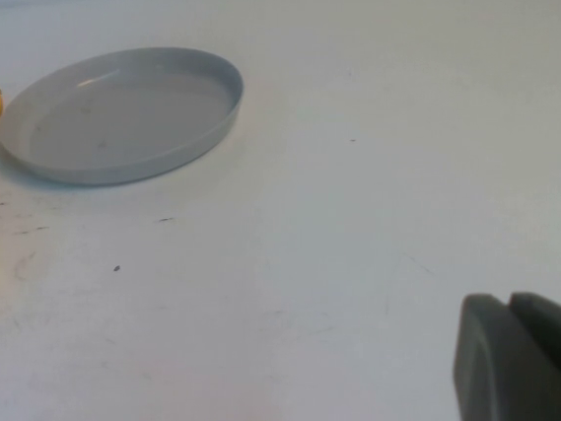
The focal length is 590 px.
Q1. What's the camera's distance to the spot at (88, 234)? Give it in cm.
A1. 35.5

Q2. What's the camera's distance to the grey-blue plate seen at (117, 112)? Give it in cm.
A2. 46.0

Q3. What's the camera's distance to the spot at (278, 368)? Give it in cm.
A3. 27.7

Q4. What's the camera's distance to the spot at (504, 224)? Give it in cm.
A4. 35.0

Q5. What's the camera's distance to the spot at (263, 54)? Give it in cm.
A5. 53.3

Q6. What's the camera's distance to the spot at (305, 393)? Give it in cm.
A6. 26.6

